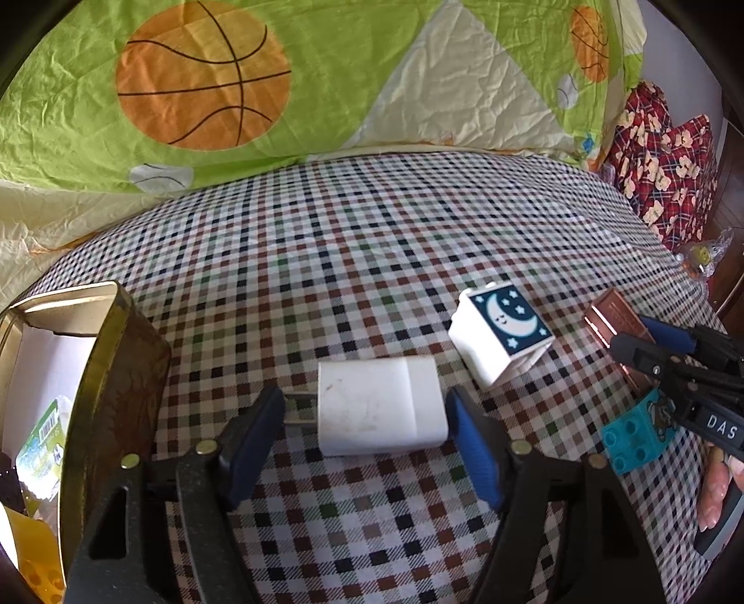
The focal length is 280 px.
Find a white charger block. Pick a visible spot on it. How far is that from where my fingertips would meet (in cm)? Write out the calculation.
Where the fingertips would meet: at (363, 391), depth: about 13.1 cm
White charger block: at (378, 405), depth: about 9.9 cm
Forward = object depth - fingertip depth = 9.9 - 13.1 = -3.2 cm
Right of the fingertips: about 0.5 cm
Down from the fingertips: about -0.3 cm
Straight-line distance = sqrt(forward^2 + right^2 + down^2) = sqrt((-3.2)^2 + 0.5^2 + (-0.3)^2) = 3.3 cm
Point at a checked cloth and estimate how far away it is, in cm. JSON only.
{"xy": [267, 275], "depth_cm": 16.9}
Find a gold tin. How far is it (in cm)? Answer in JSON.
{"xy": [125, 372], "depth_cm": 9.0}
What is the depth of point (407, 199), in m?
0.226
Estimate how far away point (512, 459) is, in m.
0.067
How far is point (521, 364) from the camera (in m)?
0.121
